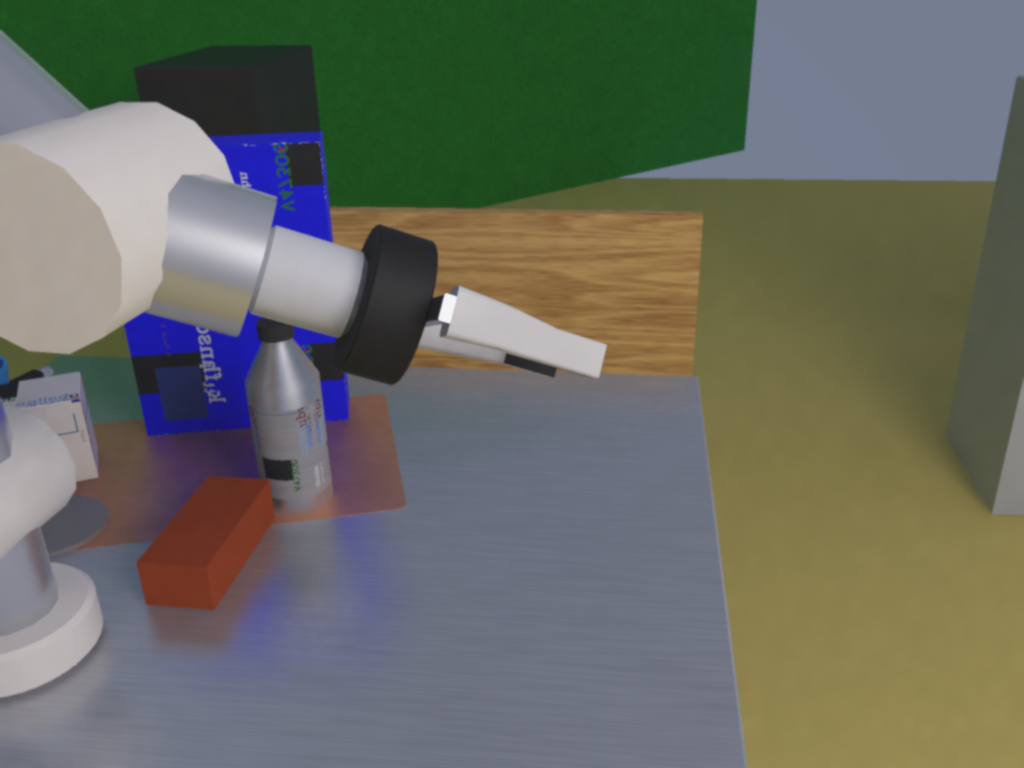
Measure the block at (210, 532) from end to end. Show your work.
True size ≈ 12.8 cm
Edge pixels: (162, 605), (246, 478)
Size in pixels = √((246 - 162)² + (605 - 478)²) = 152 px
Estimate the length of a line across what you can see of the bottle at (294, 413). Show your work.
True size ≈ 6.1 cm
Edge pixels: (250, 419), (323, 410)
Size in pixels = √((323 - 250)² + (419 - 410)²) = 74 px
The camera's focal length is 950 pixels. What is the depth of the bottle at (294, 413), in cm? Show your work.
Depth = focal length · true size / size in pixels = 950 · 6.1 / 74 = 78.3 cm
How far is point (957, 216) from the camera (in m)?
4.385
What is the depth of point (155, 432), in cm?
96.7
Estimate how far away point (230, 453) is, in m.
0.932
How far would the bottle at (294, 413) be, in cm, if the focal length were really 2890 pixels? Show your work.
Depth = focal length · true size / size in pixels = 2890 · 6.1 / 74 = 238.2 cm
